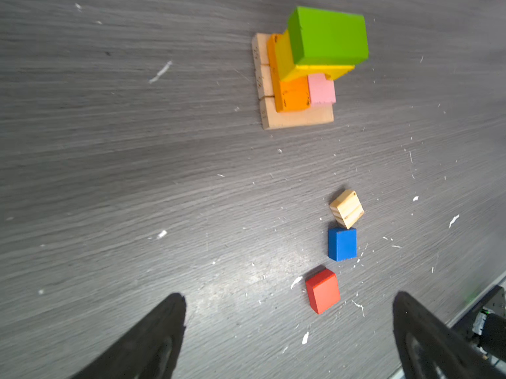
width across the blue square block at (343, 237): 0.033 m.
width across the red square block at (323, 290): 0.034 m.
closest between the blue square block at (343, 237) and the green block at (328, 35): The green block.
